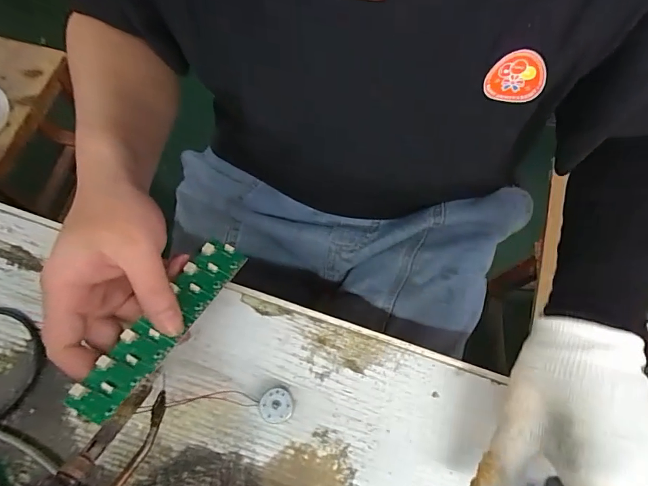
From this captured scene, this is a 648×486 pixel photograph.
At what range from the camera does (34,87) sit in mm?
757

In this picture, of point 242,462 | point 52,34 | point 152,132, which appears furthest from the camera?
point 52,34

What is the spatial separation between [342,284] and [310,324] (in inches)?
6.16

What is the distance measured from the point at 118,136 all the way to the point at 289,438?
0.826 ft

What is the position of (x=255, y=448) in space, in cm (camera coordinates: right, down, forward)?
(-4.7, 14.4, 29.4)

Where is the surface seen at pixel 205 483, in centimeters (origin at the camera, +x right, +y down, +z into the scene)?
(-8.0, 16.3, 28.8)

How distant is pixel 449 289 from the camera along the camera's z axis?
41.5cm

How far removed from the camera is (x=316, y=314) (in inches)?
12.84

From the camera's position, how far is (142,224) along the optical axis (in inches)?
10.94

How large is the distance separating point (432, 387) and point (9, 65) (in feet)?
2.922

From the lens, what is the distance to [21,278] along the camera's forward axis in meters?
0.333

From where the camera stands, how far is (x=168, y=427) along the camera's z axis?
0.982 ft

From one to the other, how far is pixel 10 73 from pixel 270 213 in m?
0.631

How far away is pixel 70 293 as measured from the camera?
0.261 m

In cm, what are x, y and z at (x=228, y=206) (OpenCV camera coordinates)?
(-10.2, -3.9, 45.8)

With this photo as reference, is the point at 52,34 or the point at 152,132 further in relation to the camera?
the point at 52,34

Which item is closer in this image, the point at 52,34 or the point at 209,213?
the point at 209,213

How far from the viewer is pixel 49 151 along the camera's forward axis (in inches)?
37.94

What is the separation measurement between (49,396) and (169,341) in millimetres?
105

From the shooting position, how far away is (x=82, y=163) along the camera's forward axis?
0.313 meters

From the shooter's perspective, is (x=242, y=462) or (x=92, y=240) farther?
(x=242, y=462)

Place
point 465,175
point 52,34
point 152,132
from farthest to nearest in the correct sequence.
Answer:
1. point 52,34
2. point 465,175
3. point 152,132

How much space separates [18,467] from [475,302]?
15.91 inches
